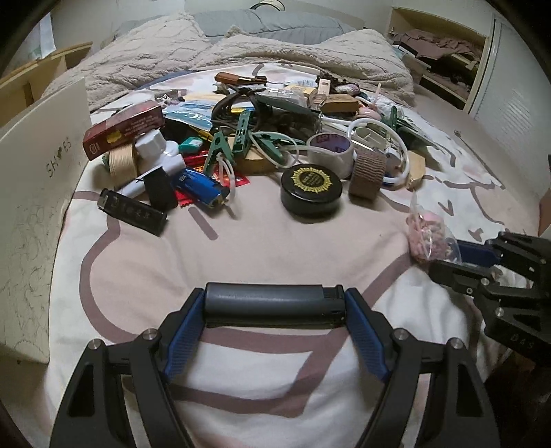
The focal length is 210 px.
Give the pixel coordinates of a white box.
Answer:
(41, 192)

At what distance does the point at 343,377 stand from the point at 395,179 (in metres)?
0.186

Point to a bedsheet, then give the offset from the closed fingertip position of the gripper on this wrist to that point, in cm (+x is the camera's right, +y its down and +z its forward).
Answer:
(240, 248), offset (-2.1, -2.7, 0.6)

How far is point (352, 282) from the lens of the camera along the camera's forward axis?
119 millimetres

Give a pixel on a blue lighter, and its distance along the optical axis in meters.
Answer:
(199, 187), 0.155 meters

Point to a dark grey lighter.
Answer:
(272, 305)

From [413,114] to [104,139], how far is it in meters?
0.581

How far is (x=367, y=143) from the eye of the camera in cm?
18.8

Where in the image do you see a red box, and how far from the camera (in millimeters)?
(126, 130), 147 millimeters

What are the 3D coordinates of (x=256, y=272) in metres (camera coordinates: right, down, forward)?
(-0.010, 0.021, 0.126)

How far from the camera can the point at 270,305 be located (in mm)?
103

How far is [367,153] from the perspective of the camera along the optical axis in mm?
146

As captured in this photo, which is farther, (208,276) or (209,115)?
(209,115)

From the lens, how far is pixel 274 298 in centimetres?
10.5

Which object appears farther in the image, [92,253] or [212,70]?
[212,70]

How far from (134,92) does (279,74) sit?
35.9cm

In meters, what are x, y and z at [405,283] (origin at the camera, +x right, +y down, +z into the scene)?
(0.085, 0.030, 0.115)

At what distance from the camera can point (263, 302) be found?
10.4cm

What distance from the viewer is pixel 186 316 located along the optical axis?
8.5 cm

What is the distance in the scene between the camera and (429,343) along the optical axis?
0.208 ft

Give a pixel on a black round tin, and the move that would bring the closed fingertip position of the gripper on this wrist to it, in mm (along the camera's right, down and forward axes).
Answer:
(312, 190), offset (28, -69, 20)

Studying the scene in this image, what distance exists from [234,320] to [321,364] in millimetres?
50

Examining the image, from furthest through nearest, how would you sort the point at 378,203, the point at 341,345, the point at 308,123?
the point at 308,123
the point at 378,203
the point at 341,345
